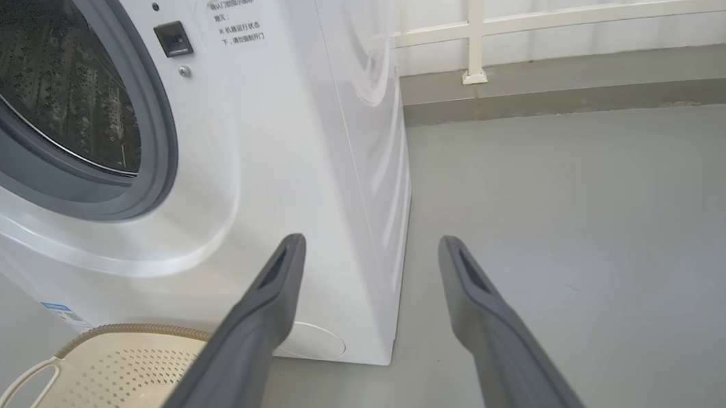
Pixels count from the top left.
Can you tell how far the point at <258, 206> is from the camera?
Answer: 11.4 inches
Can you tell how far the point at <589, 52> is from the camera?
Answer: 37.7 inches
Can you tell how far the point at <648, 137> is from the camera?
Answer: 28.8 inches
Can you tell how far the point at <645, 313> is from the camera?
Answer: 17.8 inches
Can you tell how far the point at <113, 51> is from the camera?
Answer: 9.2 inches
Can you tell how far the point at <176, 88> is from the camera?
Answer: 9.9 inches
